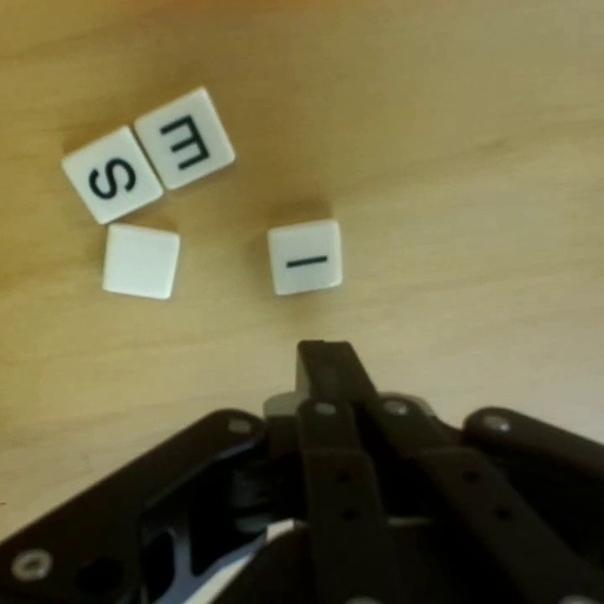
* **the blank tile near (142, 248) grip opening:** 1.8 centimetres
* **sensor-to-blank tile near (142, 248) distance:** 16.1 centimetres
